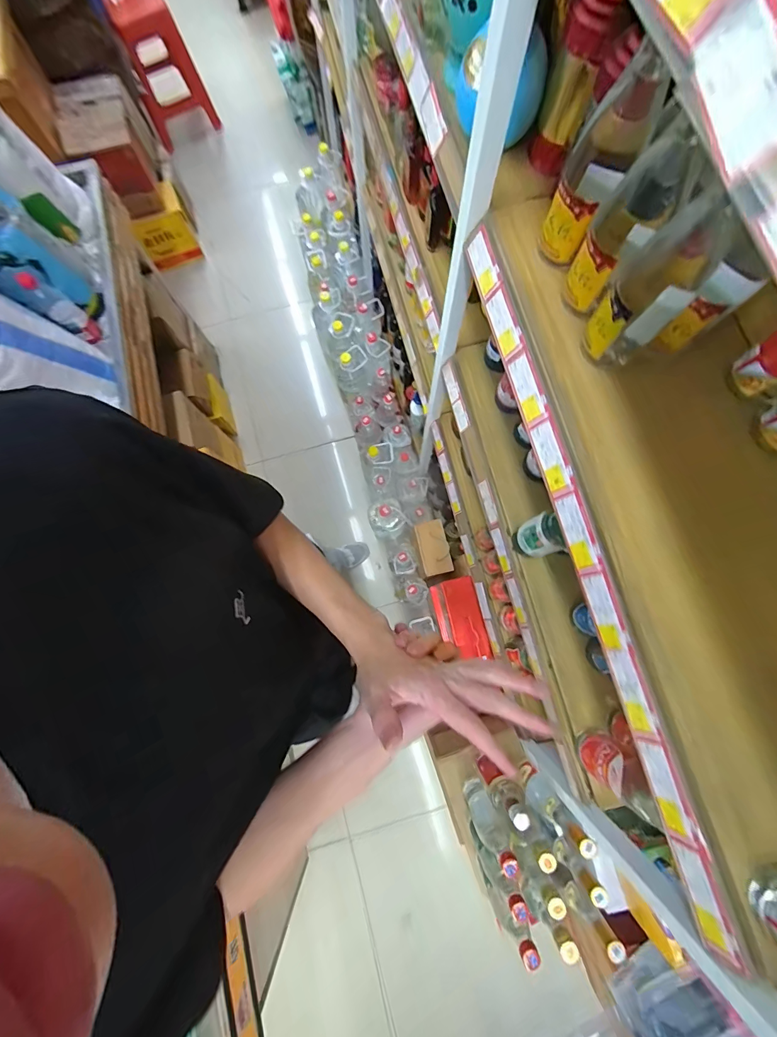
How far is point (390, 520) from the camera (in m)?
1.475
